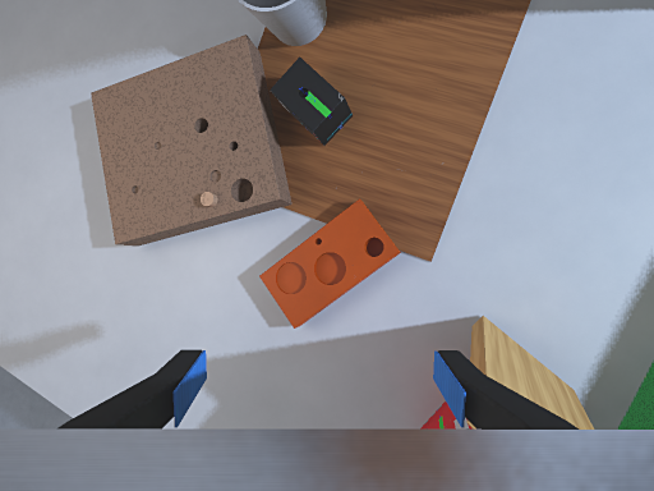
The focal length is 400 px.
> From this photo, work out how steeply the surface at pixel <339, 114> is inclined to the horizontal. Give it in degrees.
Around 89 deg.
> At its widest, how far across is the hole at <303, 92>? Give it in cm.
Around 0.9 cm.
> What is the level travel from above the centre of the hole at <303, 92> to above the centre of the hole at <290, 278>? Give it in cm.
Around 17.3 cm.
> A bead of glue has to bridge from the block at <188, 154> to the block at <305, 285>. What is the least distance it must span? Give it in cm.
Around 4.4 cm.
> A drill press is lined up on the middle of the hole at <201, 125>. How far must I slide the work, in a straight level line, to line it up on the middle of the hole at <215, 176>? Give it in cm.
Around 5.5 cm.
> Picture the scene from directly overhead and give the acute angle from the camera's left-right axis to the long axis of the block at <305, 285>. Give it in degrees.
Around 36 deg.
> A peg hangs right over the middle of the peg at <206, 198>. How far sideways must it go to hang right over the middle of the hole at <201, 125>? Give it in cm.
Around 7.8 cm.
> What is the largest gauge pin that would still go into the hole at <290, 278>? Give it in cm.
Around 3.1 cm.
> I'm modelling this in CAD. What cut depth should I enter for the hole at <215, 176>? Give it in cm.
Around 0.4 cm.
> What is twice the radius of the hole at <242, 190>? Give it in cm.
Around 2.3 cm.
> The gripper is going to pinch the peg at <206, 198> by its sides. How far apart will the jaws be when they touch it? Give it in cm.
Around 1.4 cm.
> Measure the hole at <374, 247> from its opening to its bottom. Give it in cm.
Around 1.6 cm.
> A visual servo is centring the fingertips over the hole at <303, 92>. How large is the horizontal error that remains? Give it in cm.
Around 21.1 cm.
